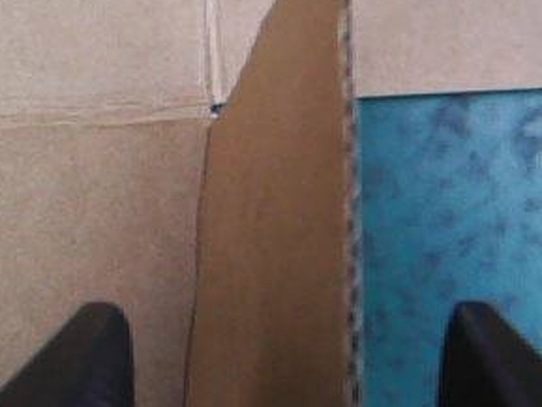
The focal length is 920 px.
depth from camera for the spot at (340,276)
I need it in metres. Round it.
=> 0.09 m
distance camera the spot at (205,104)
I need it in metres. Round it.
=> 0.18 m
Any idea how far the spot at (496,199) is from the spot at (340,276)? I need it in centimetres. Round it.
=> 9 cm
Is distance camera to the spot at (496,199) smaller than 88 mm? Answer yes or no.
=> no
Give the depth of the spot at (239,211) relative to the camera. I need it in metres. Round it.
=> 0.14 m
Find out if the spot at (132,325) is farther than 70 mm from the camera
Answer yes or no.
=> yes
